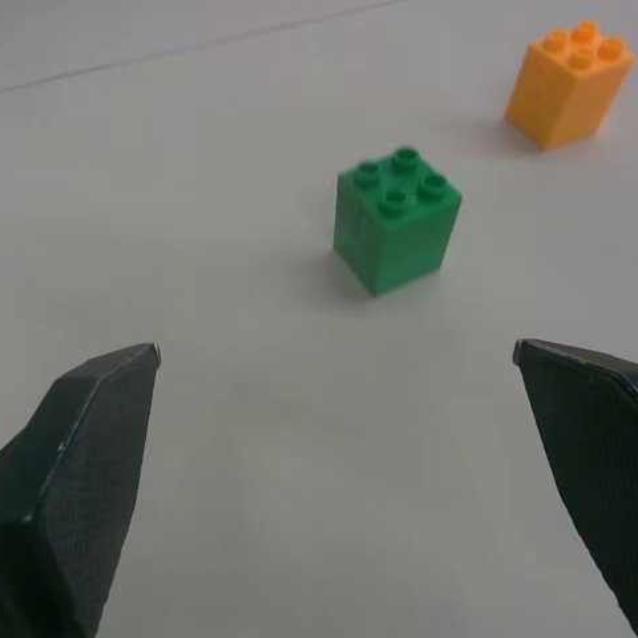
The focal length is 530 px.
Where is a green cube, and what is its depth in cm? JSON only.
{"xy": [398, 217], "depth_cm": 16.6}
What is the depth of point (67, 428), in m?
0.064
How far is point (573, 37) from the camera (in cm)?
22.2
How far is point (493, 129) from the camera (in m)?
0.240
